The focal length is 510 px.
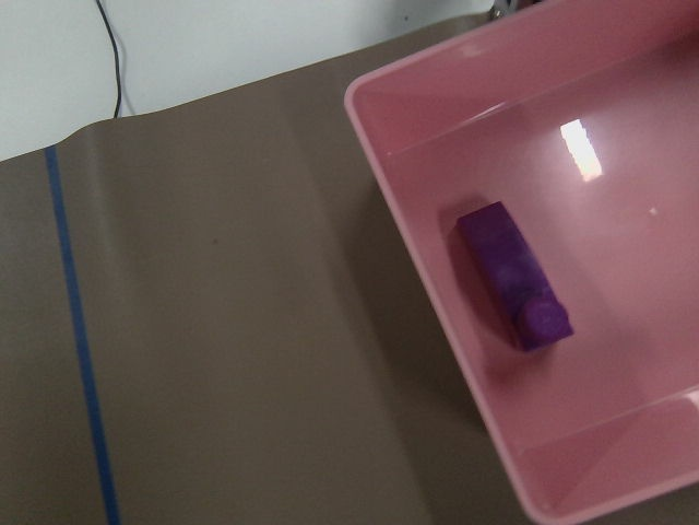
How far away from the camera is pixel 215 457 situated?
35.8 centimetres

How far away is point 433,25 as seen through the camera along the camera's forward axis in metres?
0.377

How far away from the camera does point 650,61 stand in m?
0.350

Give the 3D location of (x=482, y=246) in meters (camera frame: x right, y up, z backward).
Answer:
(0.082, 0.012, -0.315)

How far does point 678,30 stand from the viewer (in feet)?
1.113

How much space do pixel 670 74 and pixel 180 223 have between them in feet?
1.195

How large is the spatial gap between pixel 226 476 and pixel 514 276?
9.37 inches

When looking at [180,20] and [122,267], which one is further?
[180,20]

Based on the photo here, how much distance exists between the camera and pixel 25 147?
544 millimetres

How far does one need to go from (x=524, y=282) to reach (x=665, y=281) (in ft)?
0.338

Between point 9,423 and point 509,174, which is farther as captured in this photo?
point 9,423

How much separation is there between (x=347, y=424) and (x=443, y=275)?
0.399 feet

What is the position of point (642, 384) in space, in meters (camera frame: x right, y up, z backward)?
(0.186, -0.075, -0.321)

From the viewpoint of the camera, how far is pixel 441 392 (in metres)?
0.340

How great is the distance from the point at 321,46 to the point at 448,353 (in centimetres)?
33.6

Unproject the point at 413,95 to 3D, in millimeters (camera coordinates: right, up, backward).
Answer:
(38, 101, -301)

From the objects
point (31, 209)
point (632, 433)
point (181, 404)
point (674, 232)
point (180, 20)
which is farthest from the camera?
point (180, 20)

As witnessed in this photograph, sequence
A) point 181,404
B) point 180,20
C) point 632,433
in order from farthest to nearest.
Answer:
point 180,20 > point 181,404 > point 632,433

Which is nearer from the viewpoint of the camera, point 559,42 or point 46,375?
point 559,42

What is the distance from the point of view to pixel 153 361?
0.374 metres

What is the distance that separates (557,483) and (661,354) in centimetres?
12.1

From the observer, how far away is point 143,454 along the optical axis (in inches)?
14.41

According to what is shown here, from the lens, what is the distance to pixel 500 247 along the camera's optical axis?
0.311 m
